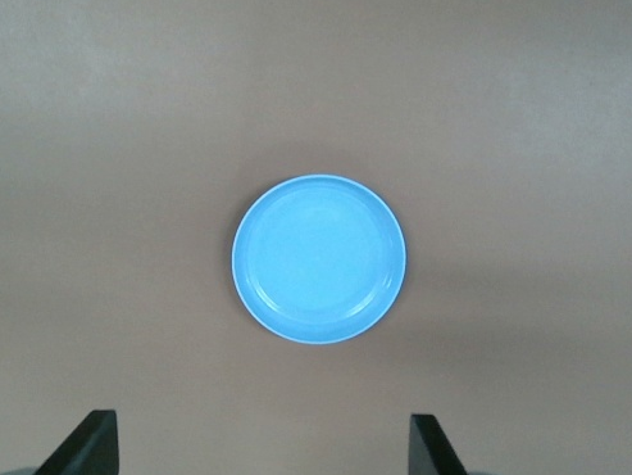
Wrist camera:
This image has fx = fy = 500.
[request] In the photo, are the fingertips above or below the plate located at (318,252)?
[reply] below
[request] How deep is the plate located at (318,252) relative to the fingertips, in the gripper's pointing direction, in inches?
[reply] 16.3
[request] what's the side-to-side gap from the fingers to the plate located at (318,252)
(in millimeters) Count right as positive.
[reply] +35
